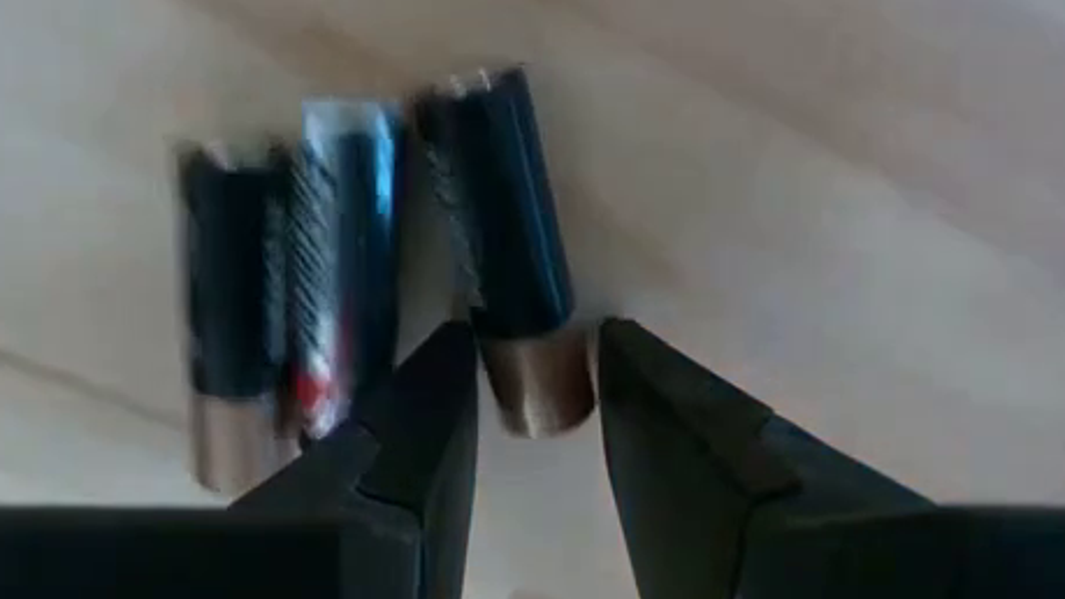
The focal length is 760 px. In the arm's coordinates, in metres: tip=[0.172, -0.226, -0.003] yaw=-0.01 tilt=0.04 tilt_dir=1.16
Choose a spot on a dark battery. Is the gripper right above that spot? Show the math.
Dark battery: at (474, 114)
Spot straight below the gripper: (535, 359)
Error right in the picture ≈ -0.009 m
Error up in the picture ≈ 0.037 m
Picture right, in the arm's axes = (cos(yaw), sin(yaw)) = (cos(-0.01), sin(-0.01)) = (1.000, -0.010)
Picture up, in the arm's axes = (-sin(yaw), cos(yaw)) = (0.010, 1.000)
Move = error right × picture right + error up × picture up = -0.009 × (1.000, -0.010) + 0.037 × (0.010, 1.000) = (-0.009, 0.037) m
Target = tip + move = (0.172, -0.226) + (-0.009, 0.037) = (0.163, -0.189) m
Distance to move = √((-0.009)² + 0.037²) = 0.038 m
Lined up (within 0.02 m)? 0.038 ≥ 0.02, so no
